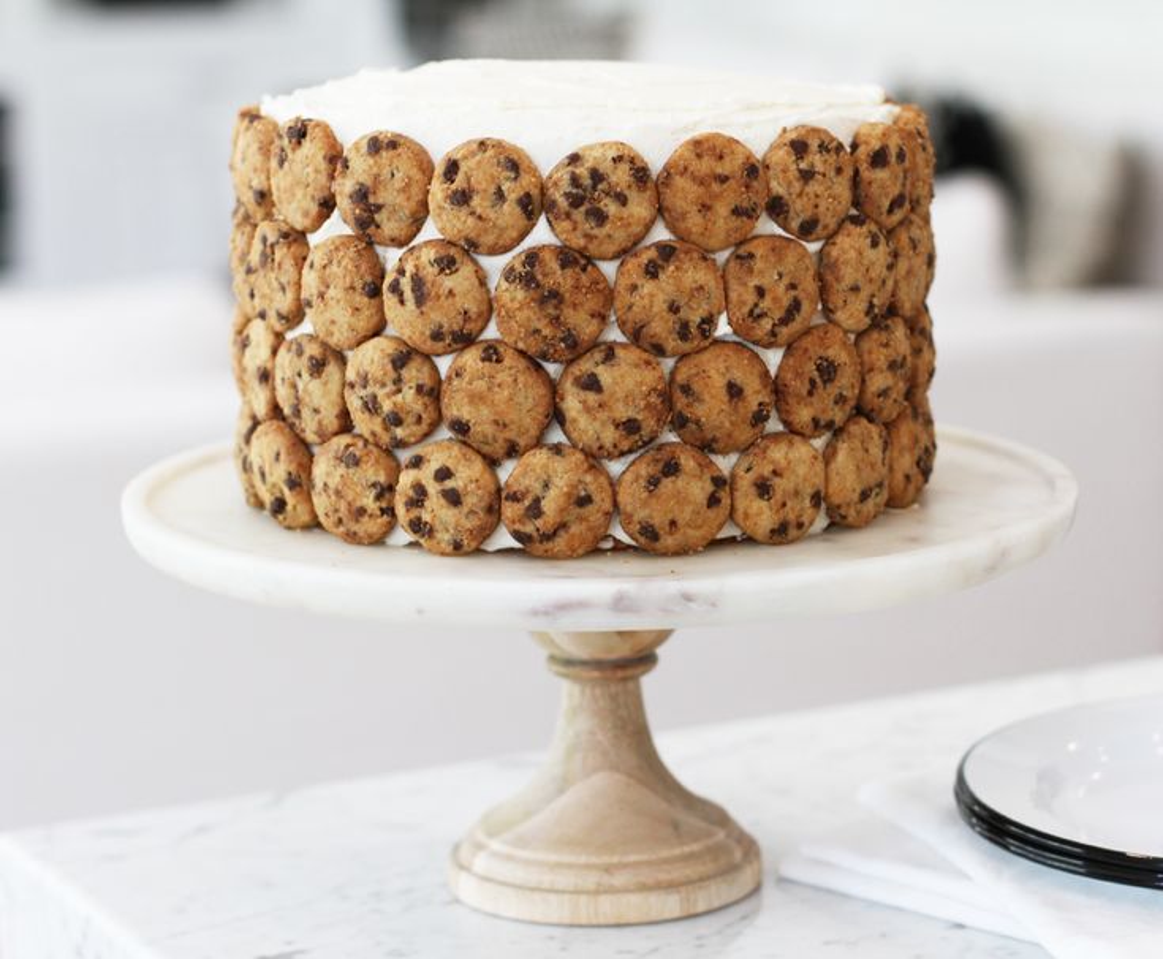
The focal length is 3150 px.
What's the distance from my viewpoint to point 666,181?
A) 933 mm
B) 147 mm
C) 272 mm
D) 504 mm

A

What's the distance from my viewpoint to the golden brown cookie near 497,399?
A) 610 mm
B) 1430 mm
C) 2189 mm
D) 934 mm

D

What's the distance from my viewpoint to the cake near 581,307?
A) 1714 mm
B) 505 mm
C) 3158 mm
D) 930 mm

D

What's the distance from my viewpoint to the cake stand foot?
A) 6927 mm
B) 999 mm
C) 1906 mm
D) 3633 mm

B

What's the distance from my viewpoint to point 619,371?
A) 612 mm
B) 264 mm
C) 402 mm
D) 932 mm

D

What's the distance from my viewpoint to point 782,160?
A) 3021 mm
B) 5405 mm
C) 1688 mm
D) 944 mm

D

